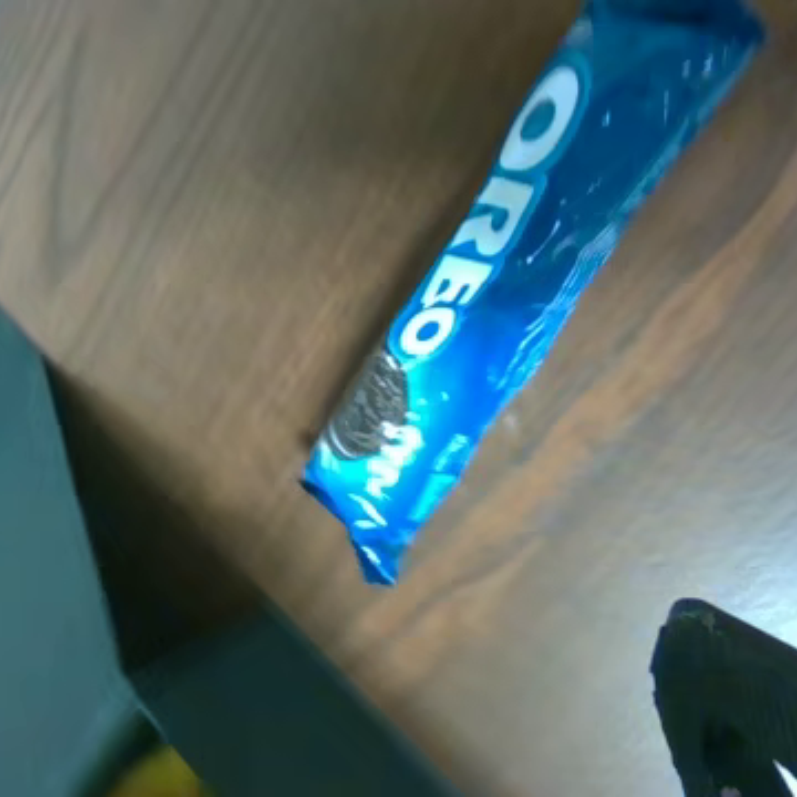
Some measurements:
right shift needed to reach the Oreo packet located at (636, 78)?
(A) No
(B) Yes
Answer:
B
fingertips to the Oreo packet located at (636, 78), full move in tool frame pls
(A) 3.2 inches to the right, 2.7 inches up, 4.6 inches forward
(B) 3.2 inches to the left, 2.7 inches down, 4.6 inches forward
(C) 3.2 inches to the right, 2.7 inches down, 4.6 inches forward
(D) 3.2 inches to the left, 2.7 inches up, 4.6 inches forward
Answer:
A
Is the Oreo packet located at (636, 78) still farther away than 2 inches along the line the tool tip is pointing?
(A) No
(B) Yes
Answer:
B
